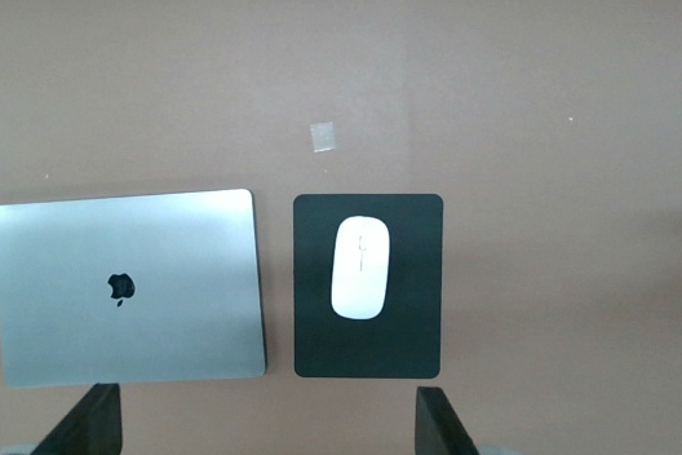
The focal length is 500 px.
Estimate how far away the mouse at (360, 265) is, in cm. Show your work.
True size ≈ 11.2 cm
Endpoints: (357, 319), (364, 215)
Size in the image = √((364 - 357)² + (319 - 215)²) = 104 px
Distance from the camera = focal length · true size / size in the image = 500 · 11.2 / 104 = 53.8 cm
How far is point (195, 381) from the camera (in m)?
0.573
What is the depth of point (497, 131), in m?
0.533
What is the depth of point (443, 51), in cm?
52.9
